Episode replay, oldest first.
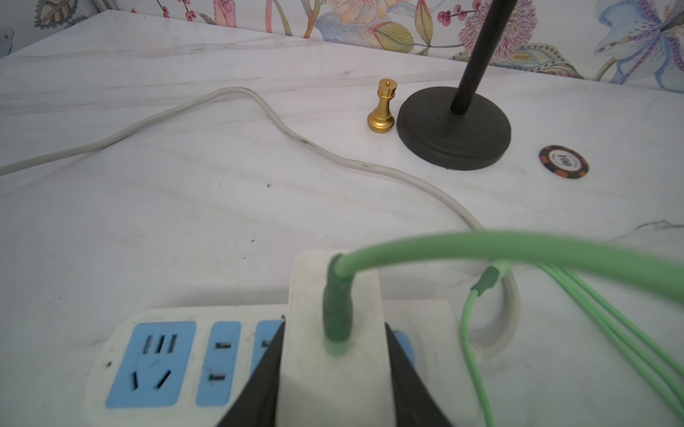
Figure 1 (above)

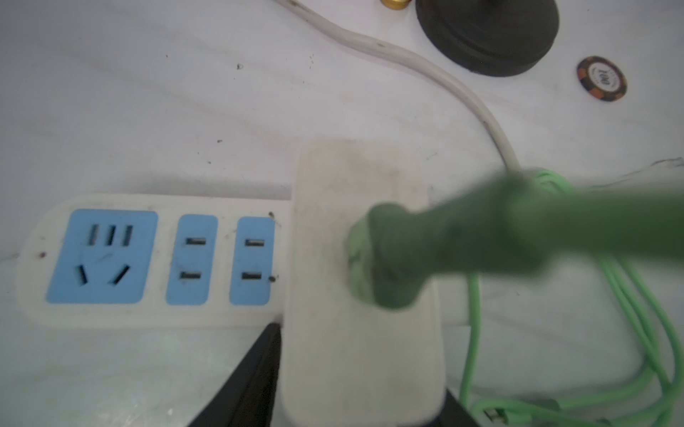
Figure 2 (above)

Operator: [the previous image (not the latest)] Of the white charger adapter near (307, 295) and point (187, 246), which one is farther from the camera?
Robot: The more distant is point (187, 246).
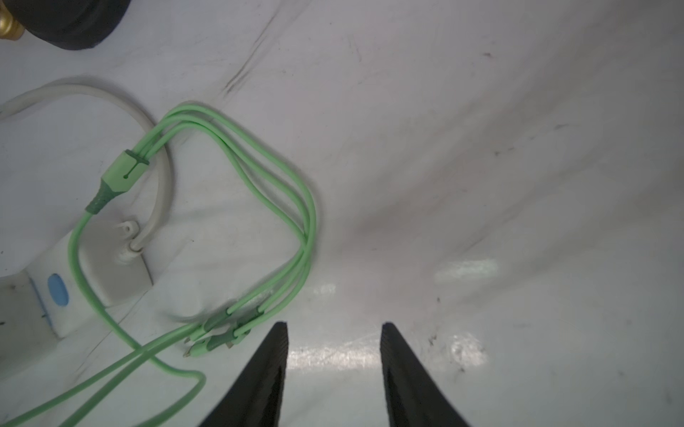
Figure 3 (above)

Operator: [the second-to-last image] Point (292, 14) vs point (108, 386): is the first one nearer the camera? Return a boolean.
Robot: False
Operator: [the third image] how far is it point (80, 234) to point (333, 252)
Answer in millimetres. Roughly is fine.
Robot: Somewhere around 156 mm.
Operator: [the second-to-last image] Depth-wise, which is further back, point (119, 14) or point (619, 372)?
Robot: It's point (119, 14).
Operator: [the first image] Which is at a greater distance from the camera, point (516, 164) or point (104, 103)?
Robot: That's point (104, 103).
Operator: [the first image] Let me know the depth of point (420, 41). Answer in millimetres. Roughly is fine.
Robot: Roughly 372 mm.
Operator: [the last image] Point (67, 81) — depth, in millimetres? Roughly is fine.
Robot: Depth: 176 mm.
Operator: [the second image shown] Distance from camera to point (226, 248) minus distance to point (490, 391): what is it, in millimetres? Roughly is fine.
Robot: -23 mm, approximately.
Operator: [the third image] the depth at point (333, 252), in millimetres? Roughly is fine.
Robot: Approximately 141 mm.
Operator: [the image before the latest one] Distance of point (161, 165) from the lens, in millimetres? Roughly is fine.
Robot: It's 134 mm away.
